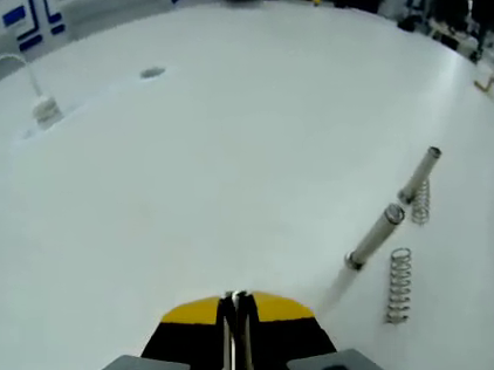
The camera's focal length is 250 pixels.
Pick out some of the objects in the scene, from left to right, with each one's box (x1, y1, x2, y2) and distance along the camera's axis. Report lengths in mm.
1. metal cylinder: [345, 204, 405, 270]; 106 mm
2. metal spring: [386, 248, 412, 324]; 146 mm
3. metal cylinder: [398, 146, 441, 205]; 151 mm
4. metal spring: [412, 179, 431, 226]; 176 mm

